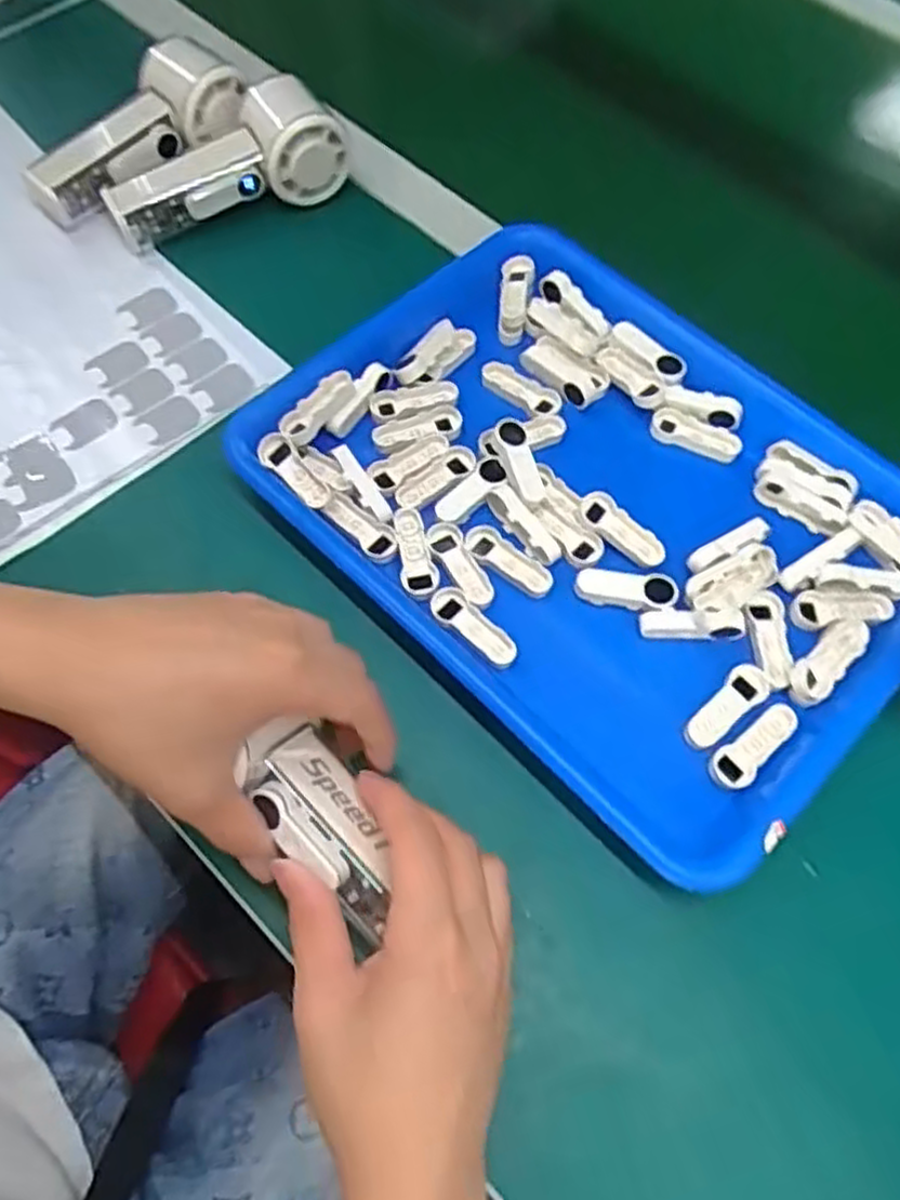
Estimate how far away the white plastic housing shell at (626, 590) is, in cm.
42.1
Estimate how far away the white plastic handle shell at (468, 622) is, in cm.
41.1
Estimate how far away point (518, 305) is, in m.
0.497
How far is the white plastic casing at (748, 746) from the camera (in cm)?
39.0
